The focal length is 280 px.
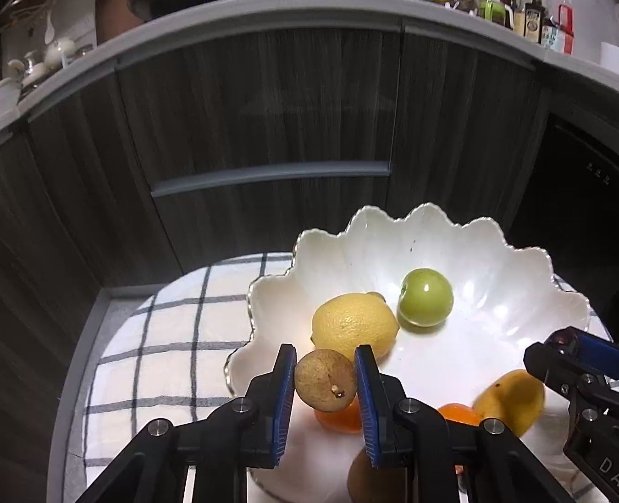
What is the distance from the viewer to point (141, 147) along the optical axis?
1.795ft

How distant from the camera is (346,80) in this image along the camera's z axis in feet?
1.61

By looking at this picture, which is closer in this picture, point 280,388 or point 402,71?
point 280,388

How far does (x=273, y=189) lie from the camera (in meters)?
0.65

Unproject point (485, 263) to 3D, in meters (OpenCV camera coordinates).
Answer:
(0.169, 0.008, 0.235)

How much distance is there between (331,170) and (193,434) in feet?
2.00

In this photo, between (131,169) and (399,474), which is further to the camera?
(131,169)

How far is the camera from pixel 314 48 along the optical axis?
1.458ft

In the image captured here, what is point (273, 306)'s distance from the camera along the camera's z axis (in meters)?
0.20

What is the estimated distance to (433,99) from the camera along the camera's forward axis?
50.6 centimetres

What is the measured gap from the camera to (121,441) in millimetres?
157

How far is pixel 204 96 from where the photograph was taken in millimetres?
493

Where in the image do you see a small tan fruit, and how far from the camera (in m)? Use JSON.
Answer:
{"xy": [325, 380], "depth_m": 0.098}

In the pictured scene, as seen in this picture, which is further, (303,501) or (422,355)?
(422,355)

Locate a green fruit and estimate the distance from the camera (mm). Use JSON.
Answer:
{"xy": [425, 296], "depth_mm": 202}

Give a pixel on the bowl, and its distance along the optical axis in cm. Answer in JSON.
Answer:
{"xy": [420, 226], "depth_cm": 25.7}

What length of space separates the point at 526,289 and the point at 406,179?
1.593 feet

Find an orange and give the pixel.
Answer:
[339,417]

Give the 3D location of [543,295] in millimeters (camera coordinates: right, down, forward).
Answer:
(213, 34, 190)

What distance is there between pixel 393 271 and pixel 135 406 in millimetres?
269

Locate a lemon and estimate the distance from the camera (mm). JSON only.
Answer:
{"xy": [354, 325], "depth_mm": 176}

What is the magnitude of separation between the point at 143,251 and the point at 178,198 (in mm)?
236
